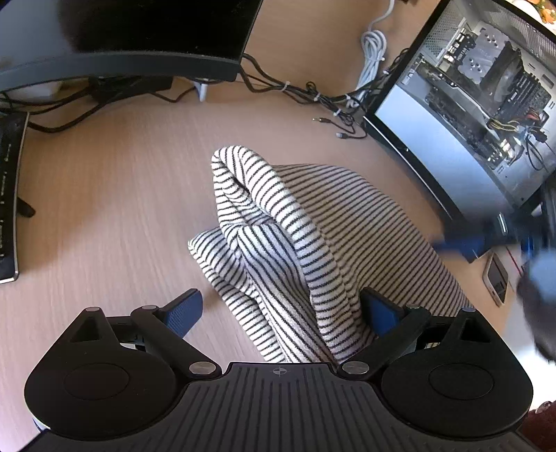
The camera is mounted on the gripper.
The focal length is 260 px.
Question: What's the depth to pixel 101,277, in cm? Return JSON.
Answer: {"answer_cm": 13.5}

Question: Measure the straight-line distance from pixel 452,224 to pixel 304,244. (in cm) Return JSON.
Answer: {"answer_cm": 37.8}

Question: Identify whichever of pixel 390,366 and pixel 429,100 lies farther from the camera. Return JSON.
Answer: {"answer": "pixel 429,100"}

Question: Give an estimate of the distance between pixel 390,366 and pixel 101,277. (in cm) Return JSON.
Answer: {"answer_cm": 16.6}

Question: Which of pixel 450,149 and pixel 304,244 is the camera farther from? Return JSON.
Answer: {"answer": "pixel 450,149"}

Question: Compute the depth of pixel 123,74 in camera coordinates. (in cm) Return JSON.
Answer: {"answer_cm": 12.8}

